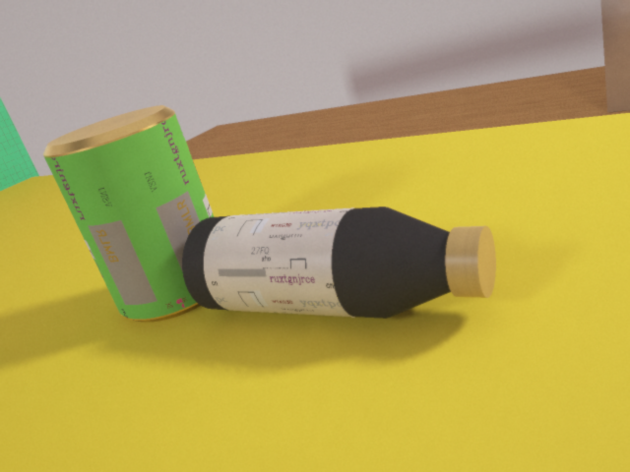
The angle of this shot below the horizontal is 23 degrees.
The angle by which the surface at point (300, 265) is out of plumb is 28 degrees.
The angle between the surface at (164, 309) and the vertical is 1 degree.
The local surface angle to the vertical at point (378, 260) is 29 degrees.
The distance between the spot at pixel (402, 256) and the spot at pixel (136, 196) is 6 inches.
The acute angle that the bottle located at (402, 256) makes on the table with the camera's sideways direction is 28 degrees.
